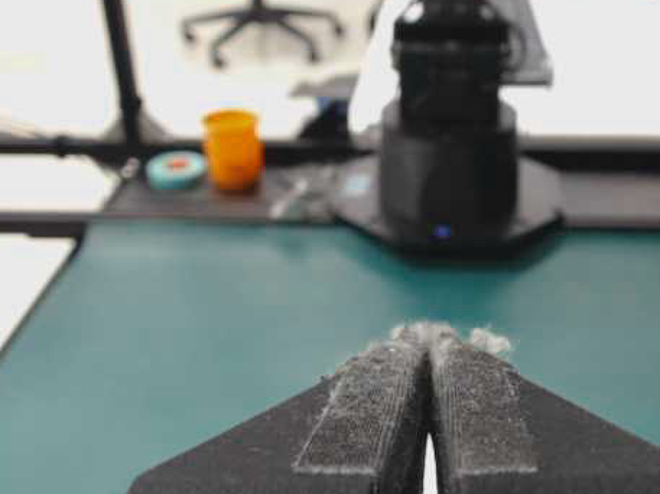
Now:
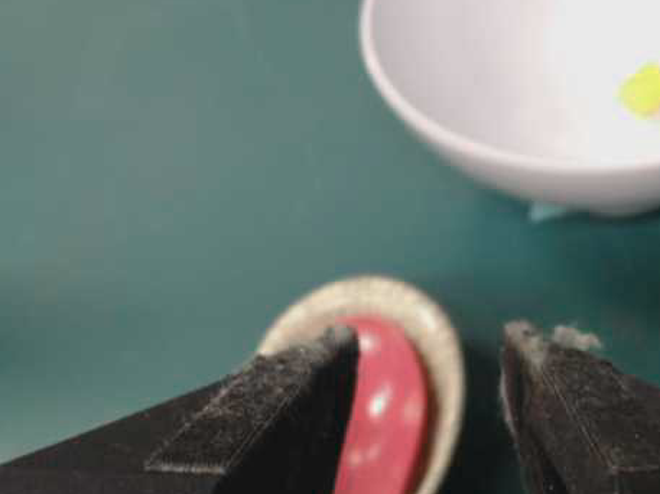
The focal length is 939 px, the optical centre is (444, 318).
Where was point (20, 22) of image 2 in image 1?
[27, 441]
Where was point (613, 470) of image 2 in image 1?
on the gripper
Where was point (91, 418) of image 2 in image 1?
out of view
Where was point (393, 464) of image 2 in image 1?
out of view
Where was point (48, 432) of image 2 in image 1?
out of view
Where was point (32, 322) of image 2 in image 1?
out of view
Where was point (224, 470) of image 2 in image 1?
on the gripper
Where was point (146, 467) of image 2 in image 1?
on the gripper
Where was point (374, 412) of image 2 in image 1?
out of view
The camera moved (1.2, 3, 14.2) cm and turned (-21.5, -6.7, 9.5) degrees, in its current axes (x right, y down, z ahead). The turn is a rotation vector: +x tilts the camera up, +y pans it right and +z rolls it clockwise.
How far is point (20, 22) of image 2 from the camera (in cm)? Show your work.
Same point in image 1: (27, 441)
Lens distortion: small
With the camera's turn undone = (27, 441) rotated by (21.5, 6.7, -9.5) degrees = (146, 144)
Shift in x = 146 - 20 = 126 px
Pixels from centre = 146 - 444 = -298 px
Depth = (focal length * move right - pixels from centre * move ahead) / shift = (939 * 1.2 - (-298) * 14.2) / 126 = (1126.8 - (-4231.6)) / 126 = 5358.4 / 126 = 42.5 cm
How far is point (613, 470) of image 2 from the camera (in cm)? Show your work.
Same point in image 1: it moves with the camera, so can't triangulate
Depth by eye: about 9.1 cm
